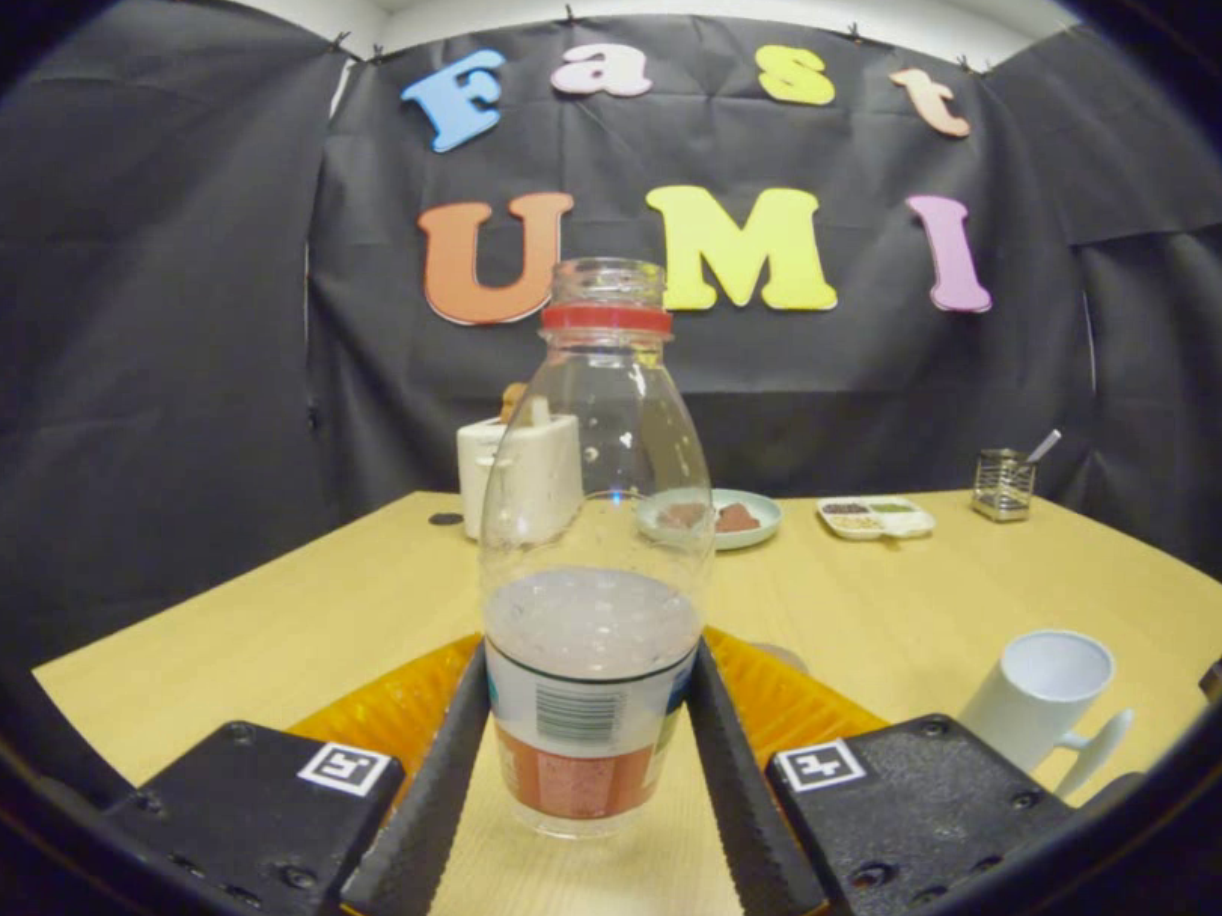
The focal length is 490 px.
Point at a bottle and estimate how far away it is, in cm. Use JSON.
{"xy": [601, 522], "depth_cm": 10.0}
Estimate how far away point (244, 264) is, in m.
0.71
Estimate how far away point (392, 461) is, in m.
0.93
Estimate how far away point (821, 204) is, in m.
0.78
